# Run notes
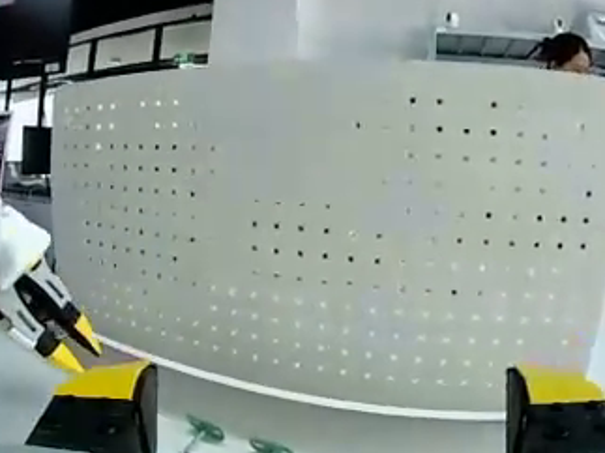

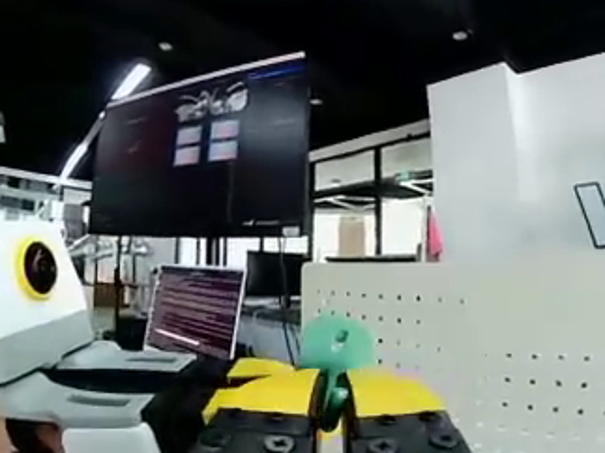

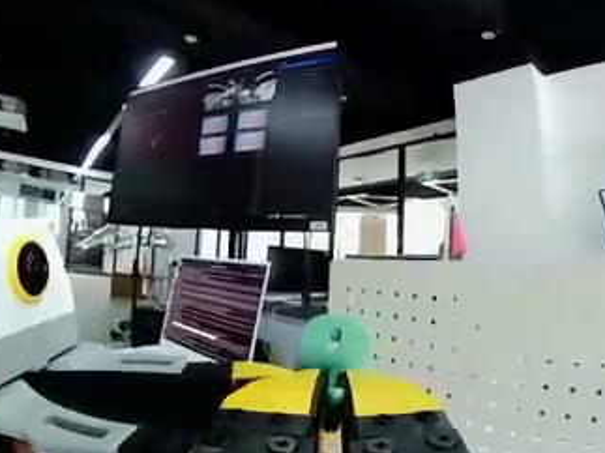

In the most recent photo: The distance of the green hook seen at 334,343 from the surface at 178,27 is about 300.6 cm.
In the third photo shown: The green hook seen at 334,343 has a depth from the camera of 13.5 cm.
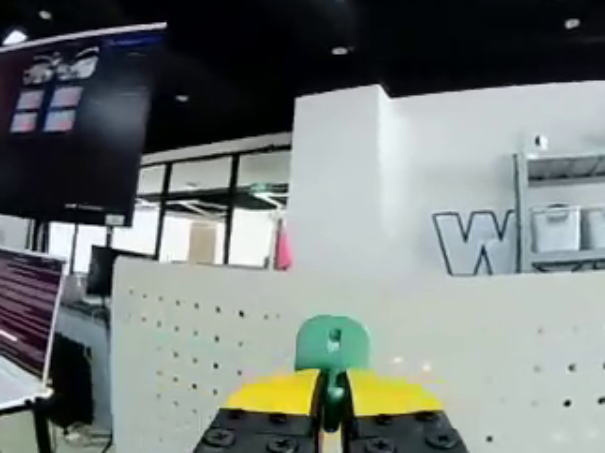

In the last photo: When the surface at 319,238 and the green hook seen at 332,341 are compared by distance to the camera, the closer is the green hook seen at 332,341.
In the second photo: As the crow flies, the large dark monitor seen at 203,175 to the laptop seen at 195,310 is 30.2 cm.
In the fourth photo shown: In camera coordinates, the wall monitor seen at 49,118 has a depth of 57.3 cm.
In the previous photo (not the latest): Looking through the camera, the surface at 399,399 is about 8.8 cm away.
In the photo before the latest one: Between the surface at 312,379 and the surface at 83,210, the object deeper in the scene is the surface at 83,210.
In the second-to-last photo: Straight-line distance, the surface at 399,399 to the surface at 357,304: 39.7 cm.
